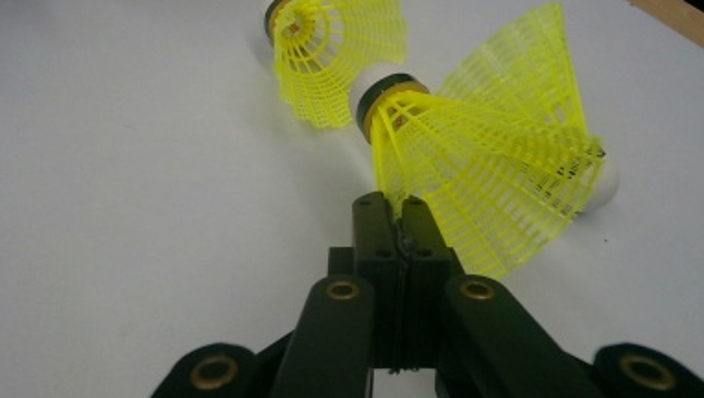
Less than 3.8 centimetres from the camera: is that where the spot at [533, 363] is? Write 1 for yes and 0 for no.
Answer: 0
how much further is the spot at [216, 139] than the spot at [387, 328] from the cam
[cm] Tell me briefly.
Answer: Around 10.3 centimetres, I think.
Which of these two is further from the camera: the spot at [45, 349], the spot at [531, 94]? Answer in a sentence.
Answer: That's the spot at [531, 94].
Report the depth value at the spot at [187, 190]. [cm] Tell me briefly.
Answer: About 16.5 centimetres from the camera.
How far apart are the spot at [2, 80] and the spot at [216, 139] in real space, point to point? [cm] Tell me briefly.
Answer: Around 10.9 centimetres.
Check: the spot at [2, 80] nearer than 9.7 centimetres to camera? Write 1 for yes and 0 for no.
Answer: 0
